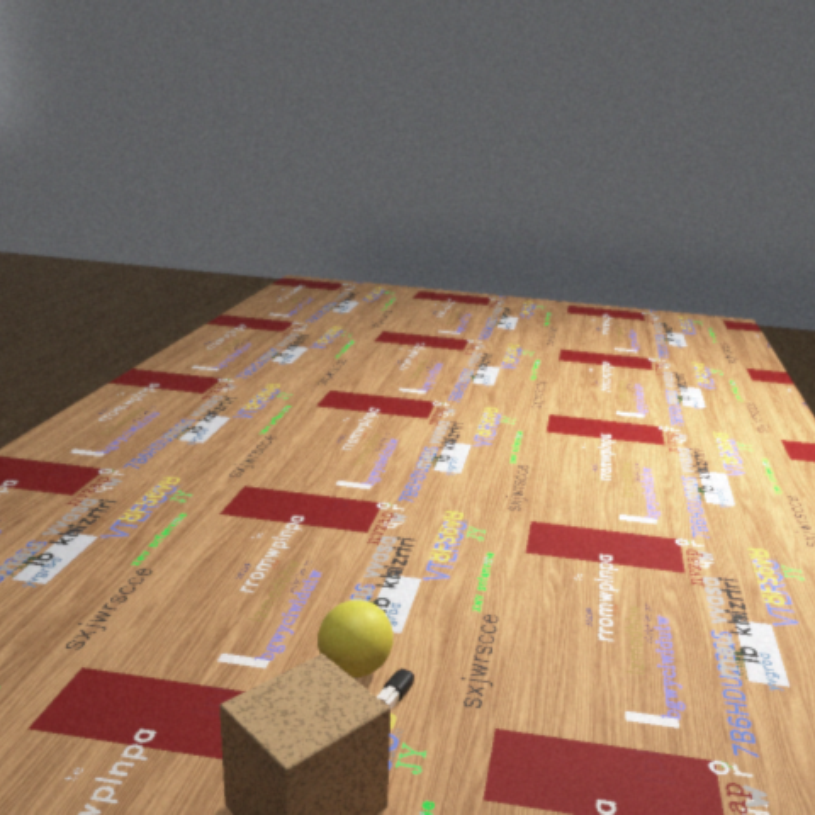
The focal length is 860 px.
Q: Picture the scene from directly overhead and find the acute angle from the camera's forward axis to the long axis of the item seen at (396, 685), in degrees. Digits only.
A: 28
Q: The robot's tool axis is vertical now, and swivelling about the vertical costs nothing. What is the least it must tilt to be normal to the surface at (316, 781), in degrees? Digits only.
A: 90
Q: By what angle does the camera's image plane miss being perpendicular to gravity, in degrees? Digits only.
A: 69
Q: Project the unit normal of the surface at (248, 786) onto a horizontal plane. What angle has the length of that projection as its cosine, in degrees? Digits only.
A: 0
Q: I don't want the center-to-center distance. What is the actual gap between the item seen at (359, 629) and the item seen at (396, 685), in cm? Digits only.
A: 1.1
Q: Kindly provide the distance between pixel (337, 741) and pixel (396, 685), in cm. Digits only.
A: 14.6
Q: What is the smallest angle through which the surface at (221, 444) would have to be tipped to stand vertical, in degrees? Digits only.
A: 90
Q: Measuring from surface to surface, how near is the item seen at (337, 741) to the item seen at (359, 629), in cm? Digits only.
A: 5.6
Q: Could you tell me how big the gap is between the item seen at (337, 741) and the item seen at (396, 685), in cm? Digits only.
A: 5.1
